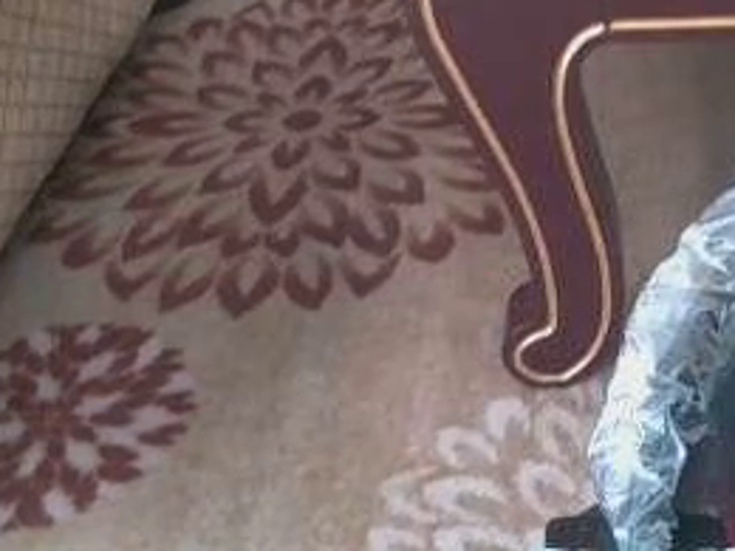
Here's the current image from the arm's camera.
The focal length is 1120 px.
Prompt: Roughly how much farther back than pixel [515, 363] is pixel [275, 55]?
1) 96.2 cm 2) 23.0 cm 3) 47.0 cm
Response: 3

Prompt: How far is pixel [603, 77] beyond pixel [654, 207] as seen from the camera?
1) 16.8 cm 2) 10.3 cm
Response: 1

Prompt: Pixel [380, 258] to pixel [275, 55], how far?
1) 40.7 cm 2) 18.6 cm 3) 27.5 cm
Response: 1

